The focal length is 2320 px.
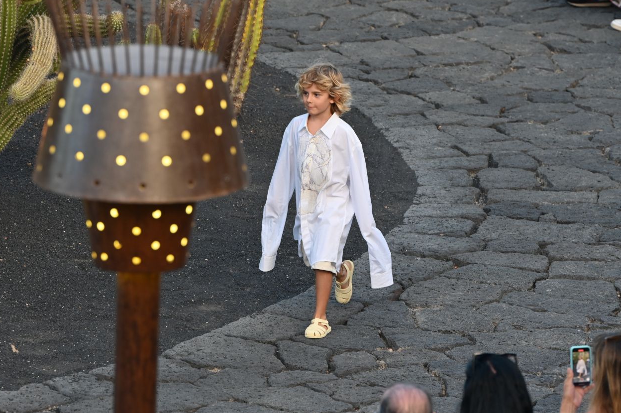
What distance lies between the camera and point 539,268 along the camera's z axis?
1394cm

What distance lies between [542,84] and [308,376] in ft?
31.3

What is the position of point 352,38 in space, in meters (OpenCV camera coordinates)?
(0.41, -1.64, 22.67)

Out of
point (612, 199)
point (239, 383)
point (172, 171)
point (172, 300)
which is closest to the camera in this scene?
point (172, 171)

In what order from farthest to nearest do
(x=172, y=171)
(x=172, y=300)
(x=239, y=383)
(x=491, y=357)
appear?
(x=172, y=300), (x=239, y=383), (x=491, y=357), (x=172, y=171)

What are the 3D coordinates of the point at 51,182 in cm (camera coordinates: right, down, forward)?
(-48, -4, 428)

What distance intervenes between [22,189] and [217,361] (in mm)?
4523

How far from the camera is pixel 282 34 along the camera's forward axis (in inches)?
900

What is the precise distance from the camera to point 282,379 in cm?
1130

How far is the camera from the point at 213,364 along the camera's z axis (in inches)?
458

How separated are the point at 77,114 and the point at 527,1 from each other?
20.4 m

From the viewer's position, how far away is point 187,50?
4400 millimetres

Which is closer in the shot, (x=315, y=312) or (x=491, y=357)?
(x=491, y=357)

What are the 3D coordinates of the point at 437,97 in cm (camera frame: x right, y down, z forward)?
(110, -94, 2015)

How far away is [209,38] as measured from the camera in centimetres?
487

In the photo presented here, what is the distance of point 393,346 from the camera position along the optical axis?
1209 centimetres

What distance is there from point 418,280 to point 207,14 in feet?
27.8

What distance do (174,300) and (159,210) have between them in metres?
8.89

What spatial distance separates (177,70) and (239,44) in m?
13.9

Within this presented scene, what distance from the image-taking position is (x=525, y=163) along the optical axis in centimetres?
1739

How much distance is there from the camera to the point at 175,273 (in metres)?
14.0

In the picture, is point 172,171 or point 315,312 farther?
point 315,312

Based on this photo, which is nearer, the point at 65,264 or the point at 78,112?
the point at 78,112
